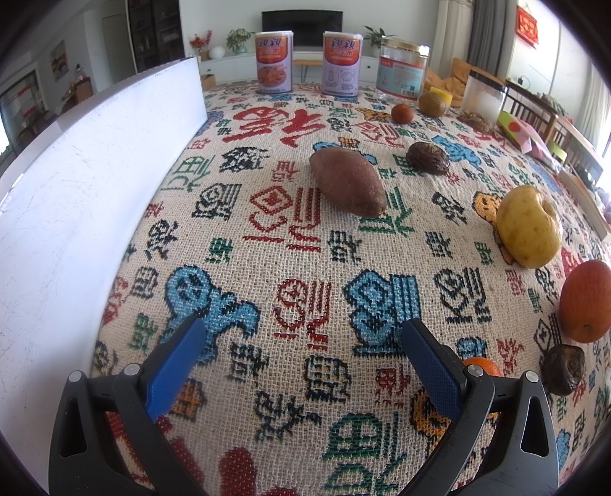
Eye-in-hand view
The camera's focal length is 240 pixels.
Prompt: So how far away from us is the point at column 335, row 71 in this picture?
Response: Approximately 29.2 centimeters.

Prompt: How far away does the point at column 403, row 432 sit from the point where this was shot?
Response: Approximately 7.8 centimeters.

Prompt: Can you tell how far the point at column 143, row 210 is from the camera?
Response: Approximately 15.9 centimeters.

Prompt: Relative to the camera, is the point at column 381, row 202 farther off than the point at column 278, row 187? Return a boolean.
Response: False

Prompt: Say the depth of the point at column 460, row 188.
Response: Approximately 18.7 centimeters.

